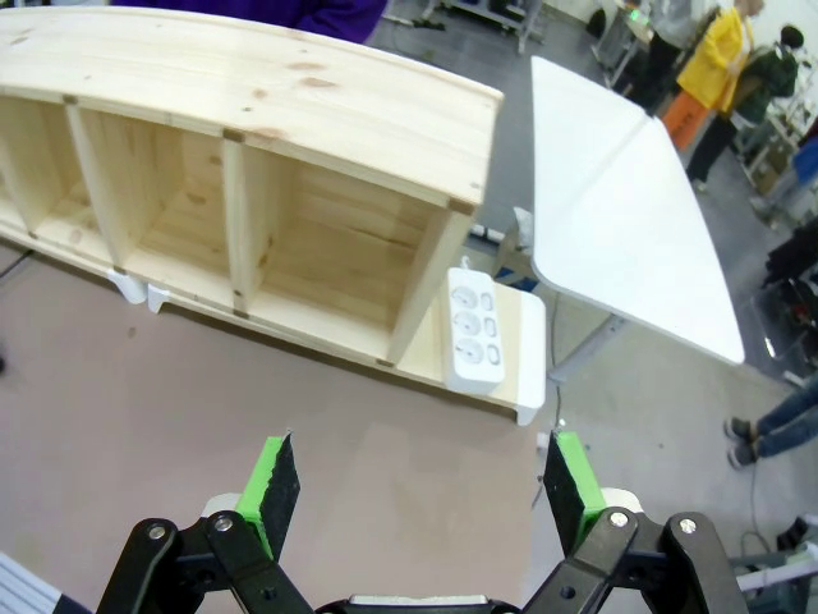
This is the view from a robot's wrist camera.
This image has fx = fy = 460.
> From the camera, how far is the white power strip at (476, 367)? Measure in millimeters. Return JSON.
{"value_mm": 563}
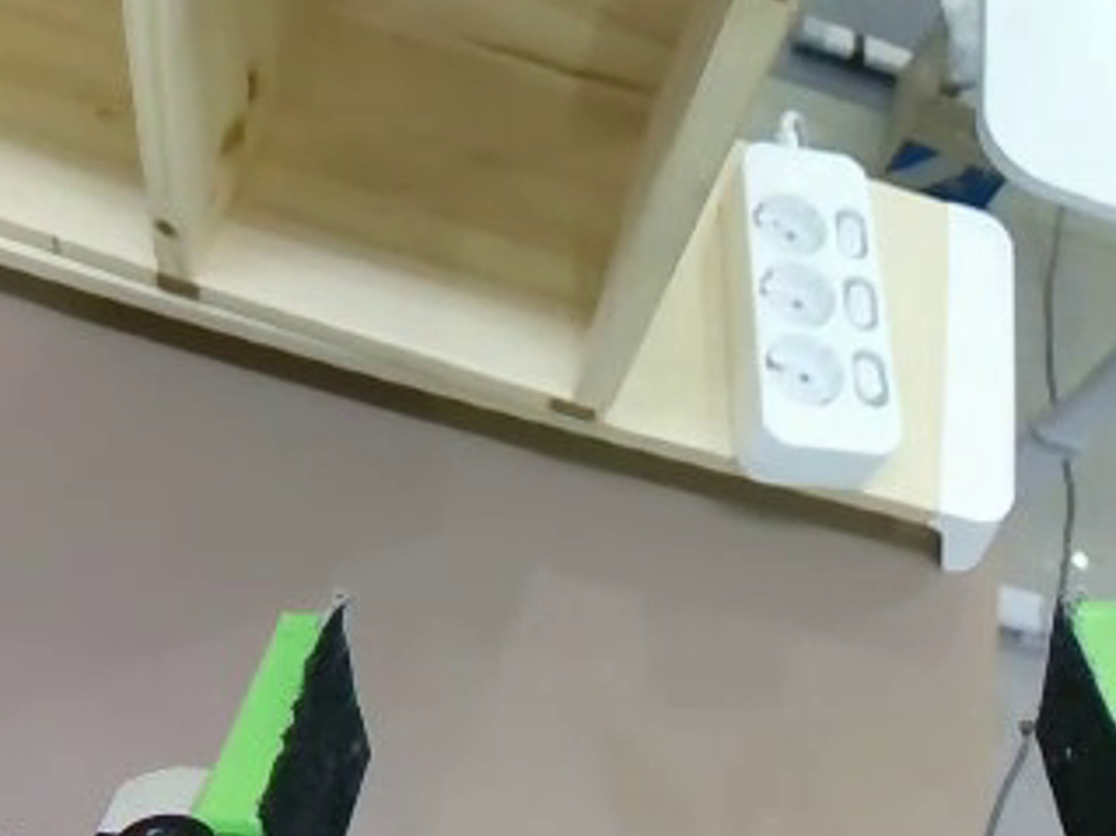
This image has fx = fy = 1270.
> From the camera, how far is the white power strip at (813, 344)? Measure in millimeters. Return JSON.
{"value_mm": 584}
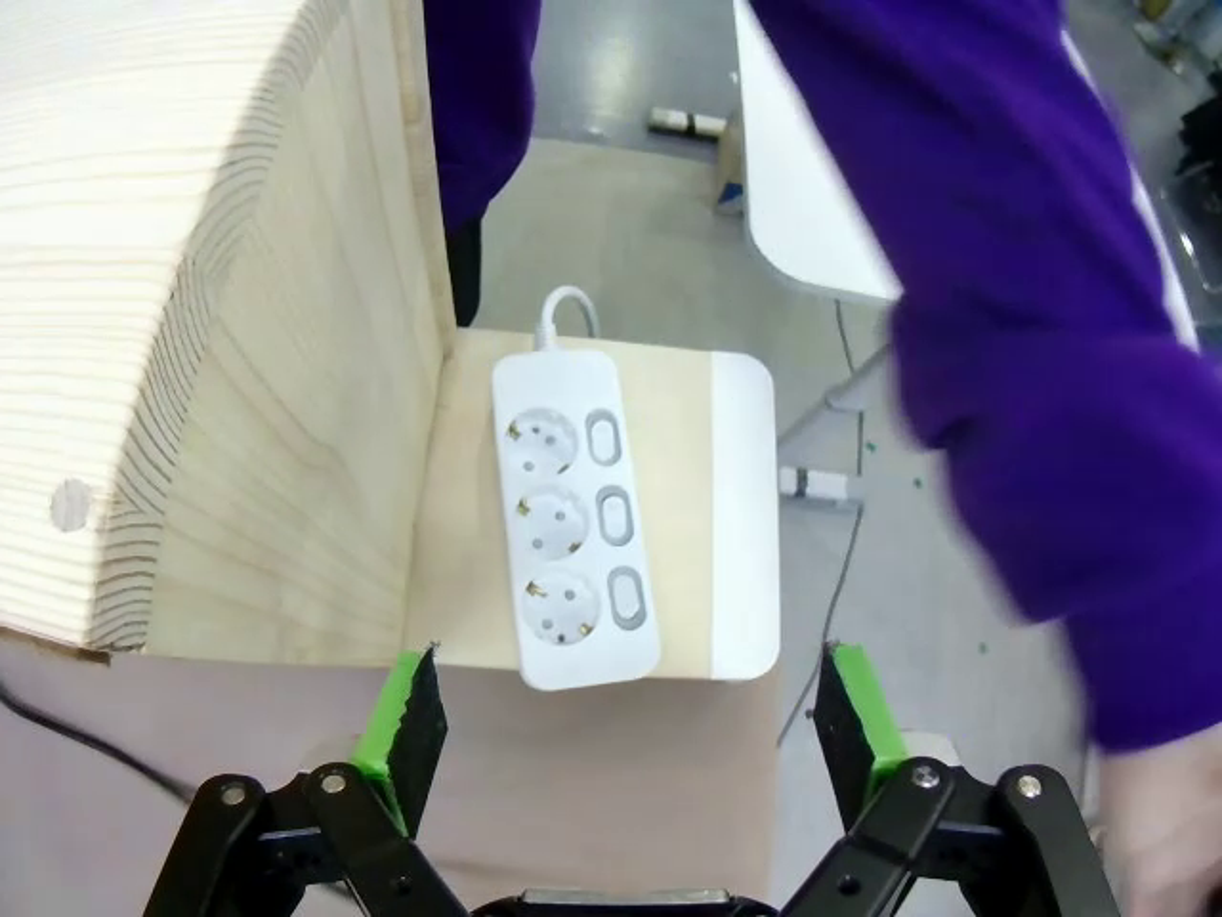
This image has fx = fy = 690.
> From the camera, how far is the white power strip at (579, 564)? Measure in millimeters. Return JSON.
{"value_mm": 339}
